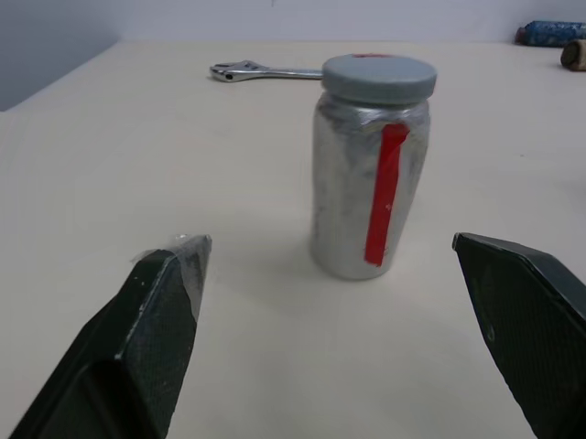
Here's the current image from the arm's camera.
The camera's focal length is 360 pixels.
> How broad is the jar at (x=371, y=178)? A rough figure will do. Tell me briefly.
Probably around 2 inches.
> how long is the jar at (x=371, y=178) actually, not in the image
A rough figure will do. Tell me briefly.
About 4 inches, I think.
